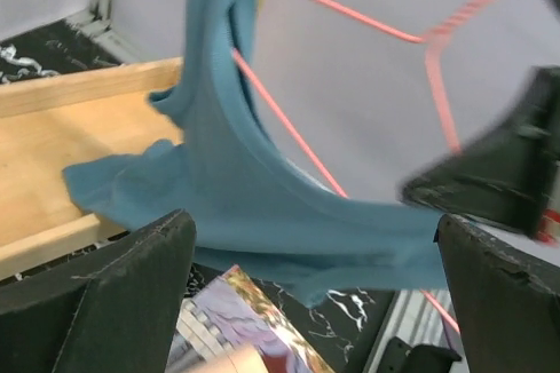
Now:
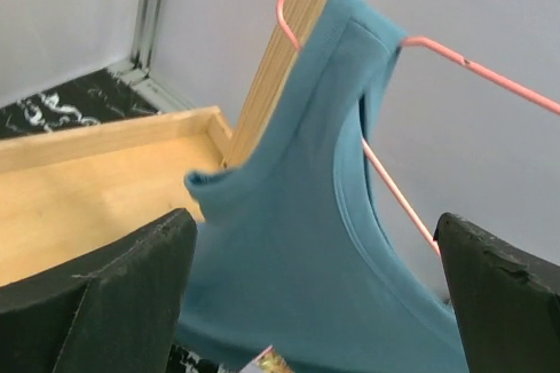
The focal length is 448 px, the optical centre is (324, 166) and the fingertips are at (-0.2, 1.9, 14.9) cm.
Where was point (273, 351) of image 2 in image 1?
[238, 270]
